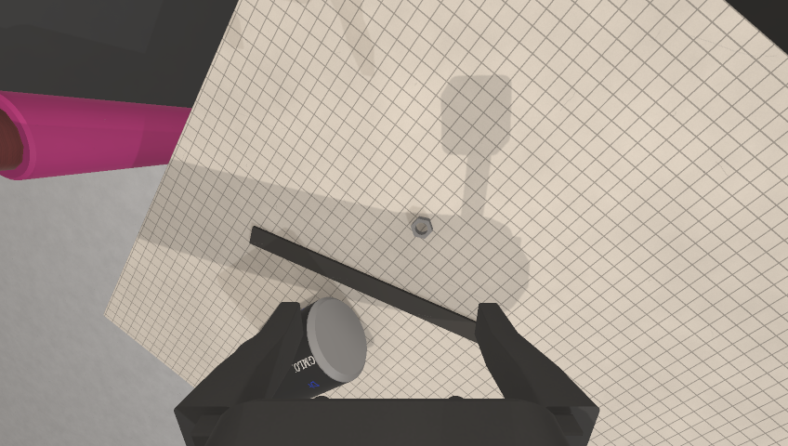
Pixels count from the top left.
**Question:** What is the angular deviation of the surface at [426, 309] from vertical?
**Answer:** Approx. 90 deg.

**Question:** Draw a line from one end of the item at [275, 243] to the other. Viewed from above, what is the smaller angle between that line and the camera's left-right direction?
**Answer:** Approx. 20 deg.

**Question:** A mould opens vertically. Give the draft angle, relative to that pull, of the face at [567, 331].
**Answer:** Approx. 90 deg.

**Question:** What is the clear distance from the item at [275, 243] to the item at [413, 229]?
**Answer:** Approx. 2 inches.

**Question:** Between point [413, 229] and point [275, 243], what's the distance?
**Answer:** Approx. 5 inches.

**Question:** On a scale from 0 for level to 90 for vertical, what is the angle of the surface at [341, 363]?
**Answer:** Approx. 90 deg.

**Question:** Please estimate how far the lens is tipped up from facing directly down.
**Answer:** Approx. 21 deg.

